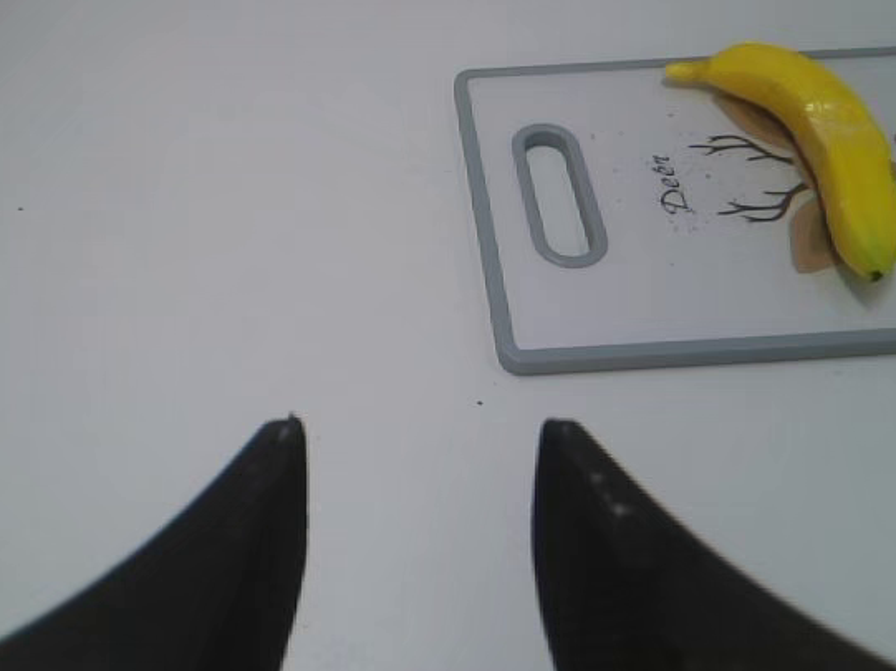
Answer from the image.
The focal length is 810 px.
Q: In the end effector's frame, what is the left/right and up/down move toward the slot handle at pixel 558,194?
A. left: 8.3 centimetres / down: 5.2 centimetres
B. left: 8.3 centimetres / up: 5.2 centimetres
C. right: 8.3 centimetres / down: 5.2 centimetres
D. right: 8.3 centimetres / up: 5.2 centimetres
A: C.
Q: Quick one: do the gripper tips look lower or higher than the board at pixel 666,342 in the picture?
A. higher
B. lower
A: B.
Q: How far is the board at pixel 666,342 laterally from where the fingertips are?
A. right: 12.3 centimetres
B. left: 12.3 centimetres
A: A.
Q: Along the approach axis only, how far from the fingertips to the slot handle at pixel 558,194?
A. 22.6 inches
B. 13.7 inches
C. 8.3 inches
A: B.
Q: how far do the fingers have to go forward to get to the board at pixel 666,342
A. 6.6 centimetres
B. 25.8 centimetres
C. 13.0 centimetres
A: B.
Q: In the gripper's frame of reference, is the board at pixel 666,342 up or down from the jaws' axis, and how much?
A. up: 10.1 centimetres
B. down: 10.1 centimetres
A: B.
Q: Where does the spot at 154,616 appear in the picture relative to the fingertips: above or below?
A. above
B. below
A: B.
